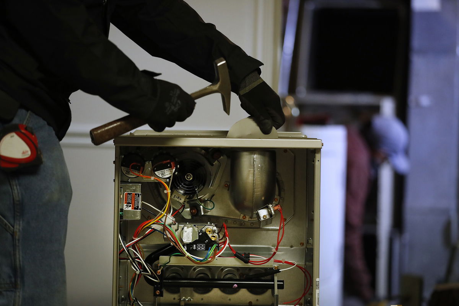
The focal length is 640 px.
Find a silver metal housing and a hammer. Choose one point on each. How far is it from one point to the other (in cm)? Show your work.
Silver metal housing: pixel (225, 211), depth ≈ 148.3 cm
Hammer: pixel (136, 122), depth ≈ 125.5 cm
Gap in the image plane ≈ 26.3 cm
Depth gap = 148.3 − 125.5 = 22.8 cm
Total distance = √(gap in the image plane² + depth gap²) = √(26.3² + 22.8²) = 34.8 cm
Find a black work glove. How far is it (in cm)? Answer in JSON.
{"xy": [263, 106], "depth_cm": 141.2}
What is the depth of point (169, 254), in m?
1.453
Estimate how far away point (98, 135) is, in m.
1.232
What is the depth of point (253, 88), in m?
1.397
